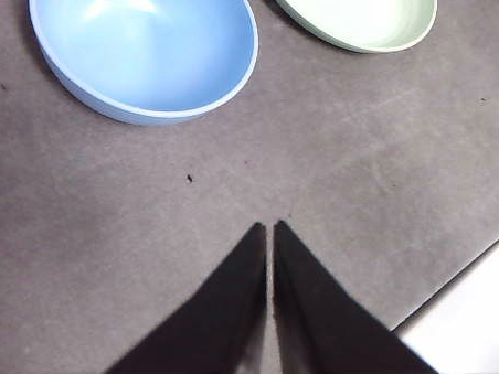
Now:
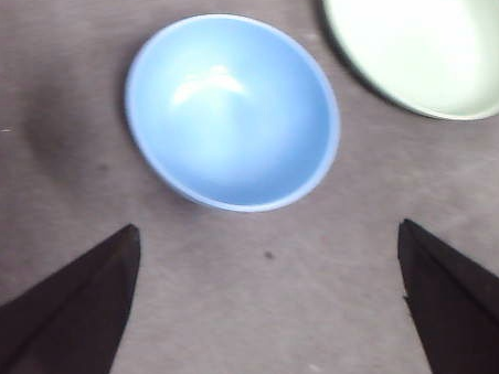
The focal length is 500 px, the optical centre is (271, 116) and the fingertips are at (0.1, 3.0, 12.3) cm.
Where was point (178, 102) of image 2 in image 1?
[88, 16]
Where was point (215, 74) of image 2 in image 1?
out of view
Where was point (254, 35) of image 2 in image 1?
out of view
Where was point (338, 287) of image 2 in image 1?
[261, 208]
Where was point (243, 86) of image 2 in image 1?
[160, 8]
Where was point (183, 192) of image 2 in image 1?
[93, 97]
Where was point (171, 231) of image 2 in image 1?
[82, 153]
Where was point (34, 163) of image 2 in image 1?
out of view
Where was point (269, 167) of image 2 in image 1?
[189, 84]
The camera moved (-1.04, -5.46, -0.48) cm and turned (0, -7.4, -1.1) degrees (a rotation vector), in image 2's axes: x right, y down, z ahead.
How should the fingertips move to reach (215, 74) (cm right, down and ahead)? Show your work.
Match in image 1: out of view, so can't triangulate
Depth by eye ≈ 37.3 cm
Right of the camera = (x - centre x) * depth / focal length = (215 - 271) * 37.3 / 500 = -4.2 cm
Down from the camera = (y - centre y) * depth / focal length = (74 - 116) * 37.3 / 500 = -3.1 cm
From the fingertips = (right, down, depth) - fingertips = (-4.2, -3.1, 37.3) - (0.1, 3.0, 12.3) = (-4.3, -6.1, 25.0) cm
Between the fingers? no
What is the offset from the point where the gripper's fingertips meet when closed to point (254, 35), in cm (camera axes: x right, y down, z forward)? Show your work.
Match in image 1: out of view, so can't triangulate
Depth by eye ≈ 36.4 cm
Right of the camera = (x - centre x) * depth / focal length = (254 - 271) * 36.4 / 500 = -1.2 cm
Down from the camera = (y - centre y) * depth / focal length = (35 - 116) * 36.4 / 500 = -5.9 cm
From the fingertips = (right, down, depth) - fingertips = (-1.2, -5.9, 36.4) - (0.1, 3.0, 12.3) = (-1.3, -8.9, 24.1) cm
Between the fingers? no
